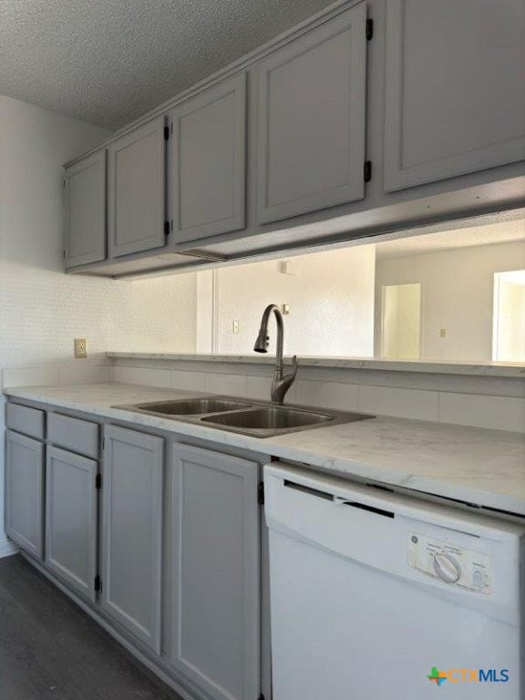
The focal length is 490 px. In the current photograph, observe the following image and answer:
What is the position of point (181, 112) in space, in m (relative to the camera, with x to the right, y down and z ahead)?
(-0.33, -0.97, 2.02)

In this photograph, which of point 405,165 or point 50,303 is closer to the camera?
point 405,165

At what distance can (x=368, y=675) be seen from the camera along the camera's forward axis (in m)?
0.99

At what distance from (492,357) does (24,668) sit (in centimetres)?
598

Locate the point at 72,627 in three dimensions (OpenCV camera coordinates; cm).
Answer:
(-75, 109, 194)

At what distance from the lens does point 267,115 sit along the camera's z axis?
167 centimetres

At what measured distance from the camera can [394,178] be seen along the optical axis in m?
1.35

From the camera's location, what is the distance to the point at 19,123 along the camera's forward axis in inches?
104

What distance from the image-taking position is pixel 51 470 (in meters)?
2.18

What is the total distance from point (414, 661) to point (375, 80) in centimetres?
142

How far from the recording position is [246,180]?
1764mm

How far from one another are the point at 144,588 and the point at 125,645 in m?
0.34

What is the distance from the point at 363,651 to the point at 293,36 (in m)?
1.72

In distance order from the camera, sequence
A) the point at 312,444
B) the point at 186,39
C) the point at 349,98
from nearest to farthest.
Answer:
1. the point at 312,444
2. the point at 349,98
3. the point at 186,39

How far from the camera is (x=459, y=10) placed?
3.98 feet

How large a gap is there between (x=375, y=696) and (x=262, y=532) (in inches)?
16.7

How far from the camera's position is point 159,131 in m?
2.12

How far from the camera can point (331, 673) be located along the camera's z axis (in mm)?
1068

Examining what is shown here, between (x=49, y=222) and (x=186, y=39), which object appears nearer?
(x=186, y=39)

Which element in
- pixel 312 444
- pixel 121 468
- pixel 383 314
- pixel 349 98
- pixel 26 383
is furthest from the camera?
pixel 383 314

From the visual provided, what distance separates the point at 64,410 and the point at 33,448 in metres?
0.36

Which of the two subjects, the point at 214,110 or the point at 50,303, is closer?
the point at 214,110

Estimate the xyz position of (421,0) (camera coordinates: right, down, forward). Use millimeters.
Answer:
(414, -910, 1283)
